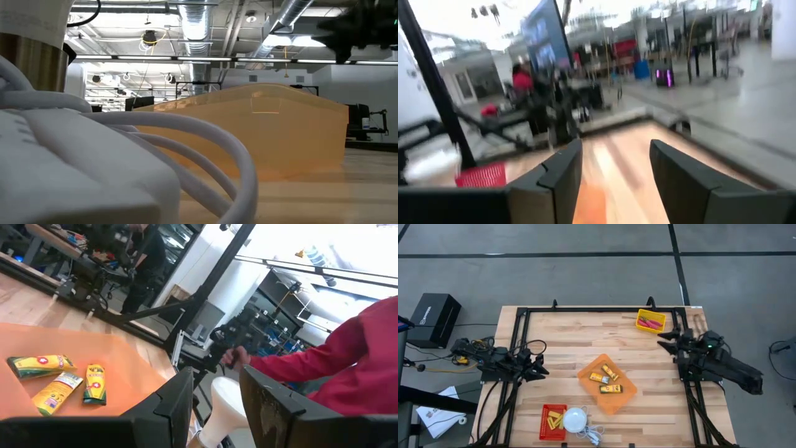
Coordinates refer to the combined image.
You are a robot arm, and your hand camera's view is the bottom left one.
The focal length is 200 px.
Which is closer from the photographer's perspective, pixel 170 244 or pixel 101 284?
pixel 101 284

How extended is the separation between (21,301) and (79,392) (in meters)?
0.323

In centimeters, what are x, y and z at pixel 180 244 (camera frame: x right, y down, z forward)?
(-36.9, -175.3, 375.0)

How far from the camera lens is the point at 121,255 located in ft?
1.770

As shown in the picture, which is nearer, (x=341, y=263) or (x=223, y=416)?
(x=223, y=416)

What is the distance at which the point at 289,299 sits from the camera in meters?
4.861

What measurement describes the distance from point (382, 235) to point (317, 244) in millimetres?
930

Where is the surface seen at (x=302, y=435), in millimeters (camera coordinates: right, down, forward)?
(27, 26, 53)

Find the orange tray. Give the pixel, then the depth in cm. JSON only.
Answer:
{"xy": [127, 358], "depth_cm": 46.5}

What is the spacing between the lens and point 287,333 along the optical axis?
4909 mm

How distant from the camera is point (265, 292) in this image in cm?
477.8

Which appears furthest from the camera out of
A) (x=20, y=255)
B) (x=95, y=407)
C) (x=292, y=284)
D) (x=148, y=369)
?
(x=292, y=284)

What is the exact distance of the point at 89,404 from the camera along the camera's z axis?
13.34 inches

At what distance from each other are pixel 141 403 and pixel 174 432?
0.046 feet

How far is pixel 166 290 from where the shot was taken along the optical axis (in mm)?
3744

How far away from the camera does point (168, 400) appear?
0.066 metres

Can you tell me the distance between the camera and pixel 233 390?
0.935 feet

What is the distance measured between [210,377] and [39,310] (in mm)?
692
